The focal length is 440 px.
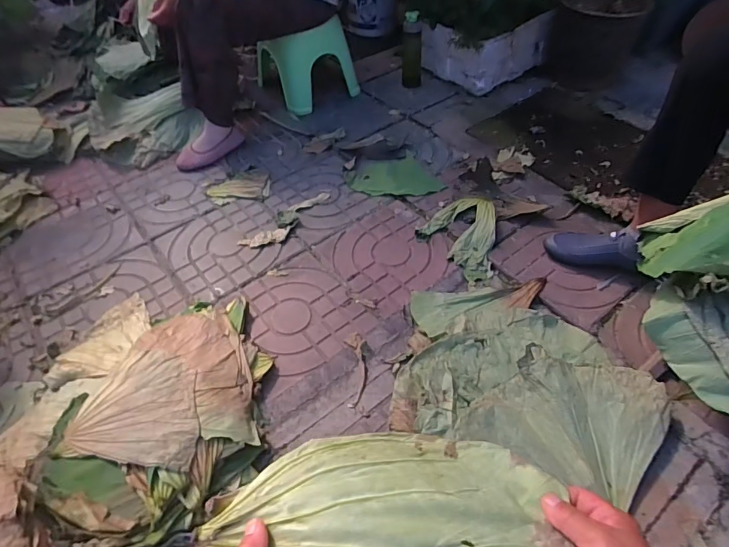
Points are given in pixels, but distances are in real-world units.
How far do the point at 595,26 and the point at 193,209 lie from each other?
144.9cm

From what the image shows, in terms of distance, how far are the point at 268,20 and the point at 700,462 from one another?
1.460 metres

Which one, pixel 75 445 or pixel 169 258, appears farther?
pixel 169 258

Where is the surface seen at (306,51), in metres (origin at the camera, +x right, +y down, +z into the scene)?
(-0.186, -0.715, 1.429)

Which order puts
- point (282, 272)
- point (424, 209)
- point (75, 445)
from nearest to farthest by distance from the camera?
point (75, 445), point (282, 272), point (424, 209)

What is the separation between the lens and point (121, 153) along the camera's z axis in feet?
4.616

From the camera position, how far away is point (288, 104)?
60.82 inches

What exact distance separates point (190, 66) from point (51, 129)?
0.534 meters

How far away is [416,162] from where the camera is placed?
4.375 ft

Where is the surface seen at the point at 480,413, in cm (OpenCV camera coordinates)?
(21.4, 25.7, 80.3)

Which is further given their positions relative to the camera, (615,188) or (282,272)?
(615,188)

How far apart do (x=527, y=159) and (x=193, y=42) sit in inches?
38.78

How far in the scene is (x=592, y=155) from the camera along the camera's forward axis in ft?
4.376

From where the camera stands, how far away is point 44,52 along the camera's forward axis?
1844 mm

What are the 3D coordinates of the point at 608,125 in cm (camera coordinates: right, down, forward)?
(80.5, -48.6, 142.4)

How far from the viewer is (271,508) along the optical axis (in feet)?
1.154

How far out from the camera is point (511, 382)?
0.854m

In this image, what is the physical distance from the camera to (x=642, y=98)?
1.490 m

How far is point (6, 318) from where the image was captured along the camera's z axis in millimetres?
1037

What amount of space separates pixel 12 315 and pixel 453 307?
1.013 metres

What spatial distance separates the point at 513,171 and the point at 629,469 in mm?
819

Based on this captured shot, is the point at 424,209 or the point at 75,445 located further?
the point at 424,209

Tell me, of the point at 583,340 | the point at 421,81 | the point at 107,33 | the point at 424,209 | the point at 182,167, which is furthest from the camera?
the point at 107,33
